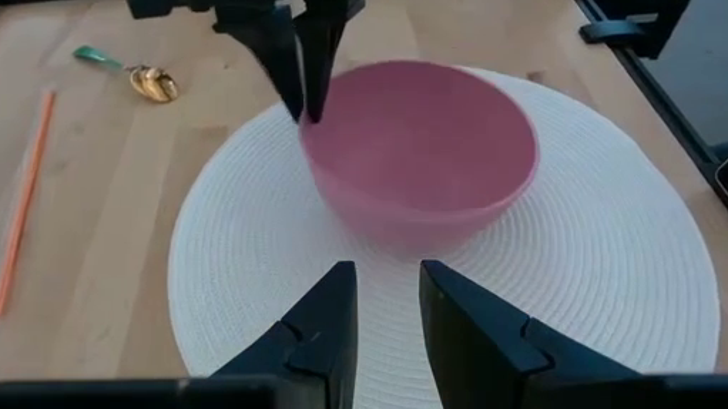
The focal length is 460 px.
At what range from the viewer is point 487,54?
1.535 ft

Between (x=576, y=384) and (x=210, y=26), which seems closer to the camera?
(x=576, y=384)

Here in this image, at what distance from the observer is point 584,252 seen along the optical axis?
0.32m

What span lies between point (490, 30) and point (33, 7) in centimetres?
58.4

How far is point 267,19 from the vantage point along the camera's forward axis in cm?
25.6

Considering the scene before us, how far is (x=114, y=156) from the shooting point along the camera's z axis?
1.314ft

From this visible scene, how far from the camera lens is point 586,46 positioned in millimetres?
470

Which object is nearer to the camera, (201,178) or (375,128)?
(375,128)

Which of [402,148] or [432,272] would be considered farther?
[402,148]

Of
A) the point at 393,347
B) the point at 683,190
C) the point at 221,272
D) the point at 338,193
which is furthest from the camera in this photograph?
the point at 683,190

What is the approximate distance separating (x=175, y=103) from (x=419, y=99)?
0.829 ft

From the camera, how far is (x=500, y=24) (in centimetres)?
50.0

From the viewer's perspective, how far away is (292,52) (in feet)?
0.88

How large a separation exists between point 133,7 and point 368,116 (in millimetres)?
161

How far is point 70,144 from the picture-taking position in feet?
1.35

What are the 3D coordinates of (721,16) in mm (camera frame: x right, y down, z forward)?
(1453, -767, 1923)

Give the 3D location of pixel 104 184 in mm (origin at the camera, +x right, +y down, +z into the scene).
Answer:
(-221, -17, 380)

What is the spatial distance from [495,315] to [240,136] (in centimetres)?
36.3

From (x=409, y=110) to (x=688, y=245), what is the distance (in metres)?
0.21

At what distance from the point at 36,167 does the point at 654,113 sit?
0.54 meters

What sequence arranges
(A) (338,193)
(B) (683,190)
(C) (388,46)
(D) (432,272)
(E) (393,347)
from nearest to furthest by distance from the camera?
(D) (432,272) → (A) (338,193) → (E) (393,347) → (B) (683,190) → (C) (388,46)

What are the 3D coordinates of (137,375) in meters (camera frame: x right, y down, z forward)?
(-0.140, 0.106, 0.279)

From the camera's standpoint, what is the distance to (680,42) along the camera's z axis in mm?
1833
